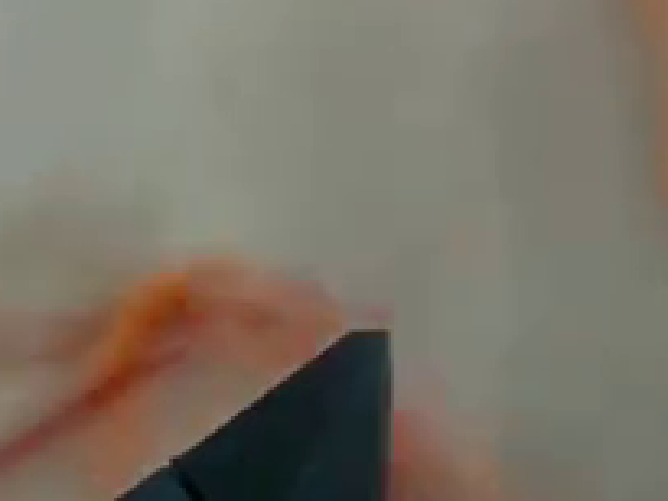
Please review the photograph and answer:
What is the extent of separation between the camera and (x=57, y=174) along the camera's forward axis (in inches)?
6.64

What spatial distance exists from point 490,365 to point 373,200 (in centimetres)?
3.1

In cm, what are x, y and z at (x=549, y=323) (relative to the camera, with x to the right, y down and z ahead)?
(3.0, 1.0, 14.6)

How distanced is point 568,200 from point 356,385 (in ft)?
0.24

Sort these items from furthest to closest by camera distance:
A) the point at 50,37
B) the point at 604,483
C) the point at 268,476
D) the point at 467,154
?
the point at 50,37 > the point at 467,154 > the point at 604,483 > the point at 268,476

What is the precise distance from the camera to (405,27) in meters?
0.17

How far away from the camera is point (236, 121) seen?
0.552 ft

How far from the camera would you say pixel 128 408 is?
0.492ft

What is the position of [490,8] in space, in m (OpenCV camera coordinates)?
(0.026, -0.040, 0.171)

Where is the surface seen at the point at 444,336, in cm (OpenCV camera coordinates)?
(1.6, 1.2, 14.7)

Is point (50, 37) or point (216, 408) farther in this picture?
point (50, 37)

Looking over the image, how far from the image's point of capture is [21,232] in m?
0.17

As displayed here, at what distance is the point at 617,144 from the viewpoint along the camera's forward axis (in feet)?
0.51

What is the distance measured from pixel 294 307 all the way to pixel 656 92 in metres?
0.06

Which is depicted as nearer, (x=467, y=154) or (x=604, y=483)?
(x=604, y=483)

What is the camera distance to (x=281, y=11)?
17.7 centimetres

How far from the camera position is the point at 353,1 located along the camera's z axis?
0.17 meters

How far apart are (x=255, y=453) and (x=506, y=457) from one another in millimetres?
68

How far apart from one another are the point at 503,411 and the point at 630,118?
0.05 metres

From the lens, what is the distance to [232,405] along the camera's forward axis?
0.15m

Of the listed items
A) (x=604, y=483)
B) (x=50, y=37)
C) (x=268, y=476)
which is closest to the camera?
(x=268, y=476)

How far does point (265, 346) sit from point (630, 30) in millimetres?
76
